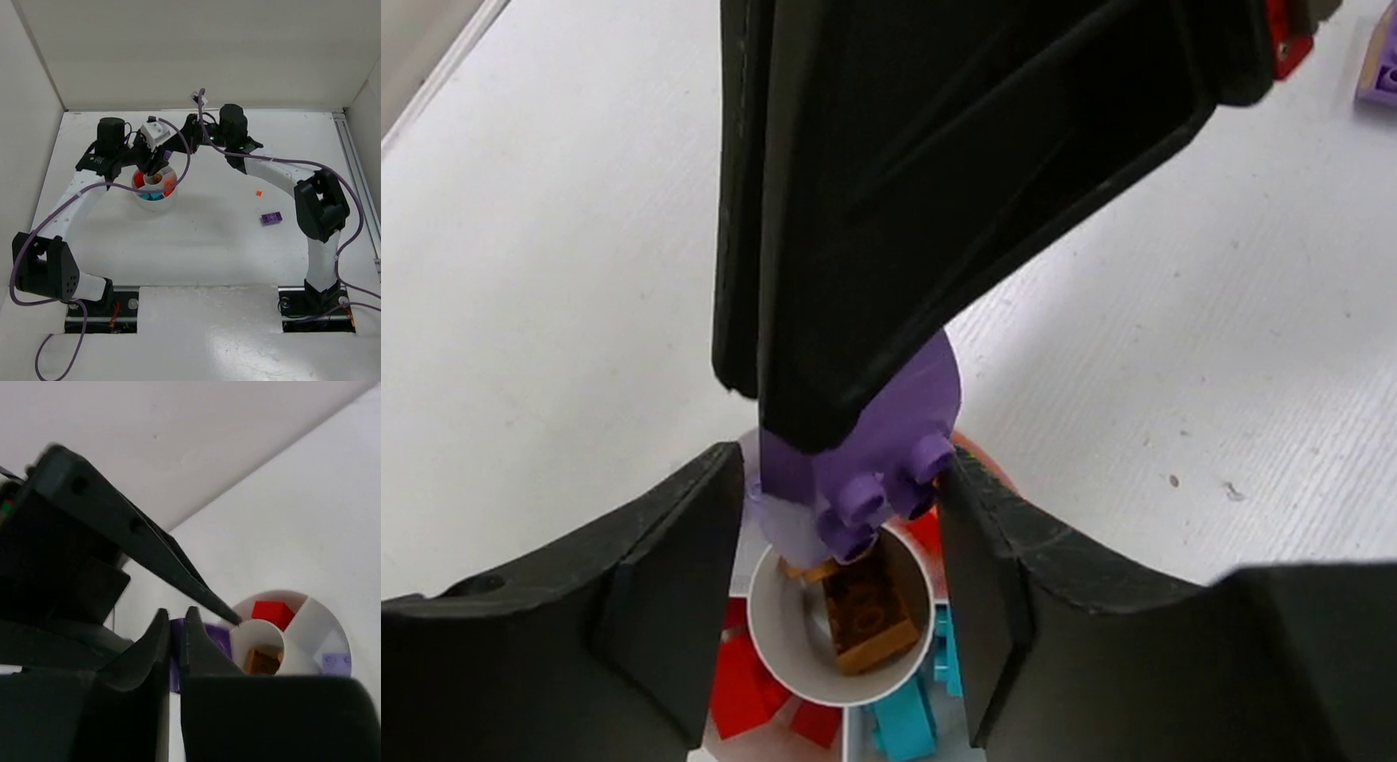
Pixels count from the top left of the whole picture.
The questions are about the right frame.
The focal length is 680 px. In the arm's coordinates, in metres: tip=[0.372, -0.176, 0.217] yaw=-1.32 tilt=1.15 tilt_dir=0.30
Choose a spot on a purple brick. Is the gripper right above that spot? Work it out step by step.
Purple brick: pixel (856, 461)
Spot straight below the gripper: (834, 457)
Error right in the image: about 0.009 m
Error up in the image: about -0.005 m
Image right, in the arm's axes = (cos(yaw), sin(yaw)) = (cos(-1.32), sin(-1.32)) = (0.248, -0.969)
Image up, in the arm's axes = (-sin(yaw), cos(yaw)) = (0.969, 0.248)
Move = error right * image right + error up * image up = 0.009 * (0.248, -0.969) + (-0.005) * (0.969, 0.248) = (-0.003, -0.010) m
Goal = tip + move = (0.372, -0.176) + (-0.003, -0.010) = (0.369, -0.186) m
Distance to move = sqrt((-0.003)^2 + (-0.010)^2) = 0.010 m
Lined up (within 0.02 m)? 0.010 < 0.02, so yes
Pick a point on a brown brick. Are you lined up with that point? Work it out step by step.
Brown brick: pixel (870, 614)
Spot straight below the gripper: (834, 457)
Error right in the image: about -0.007 m (measured parallel to the ground, though from here the point appears right of the landing spot)
Error up in the image: about -0.042 m
Image right, in the arm's axes = (cos(yaw), sin(yaw)) = (cos(-1.32), sin(-1.32)) = (0.248, -0.969)
Image up, in the arm's axes = (-sin(yaw), cos(yaw)) = (0.969, 0.248)
Move = error right * image right + error up * image up = -0.007 * (0.248, -0.969) + (-0.042) * (0.969, 0.248) = (-0.042, -0.004) m
Goal = tip + move = (0.372, -0.176) + (-0.042, -0.004) = (0.330, -0.180) m
Distance to move = sqrt((-0.042)^2 + (-0.004)^2) = 0.042 m
Lined up (within 0.02 m)? 0.042 >= 0.02, so no
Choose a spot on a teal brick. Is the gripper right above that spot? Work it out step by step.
Teal brick: pixel (905, 714)
Spot straight below the gripper: (834, 457)
Error right in the image: about 0.004 m
Error up in the image: about -0.080 m
Image right, in the arm's axes = (cos(yaw), sin(yaw)) = (cos(-1.32), sin(-1.32)) = (0.248, -0.969)
Image up, in the arm's axes = (-sin(yaw), cos(yaw)) = (0.969, 0.248)
Move = error right * image right + error up * image up = 0.004 * (0.248, -0.969) + (-0.080) * (0.969, 0.248) = (-0.077, -0.024) m
Goal = tip + move = (0.372, -0.176) + (-0.077, -0.024) = (0.295, -0.200) m
Distance to move = sqrt((-0.077)^2 + (-0.024)^2) = 0.081 m
Lined up (within 0.02 m)? 0.081 >= 0.02, so no
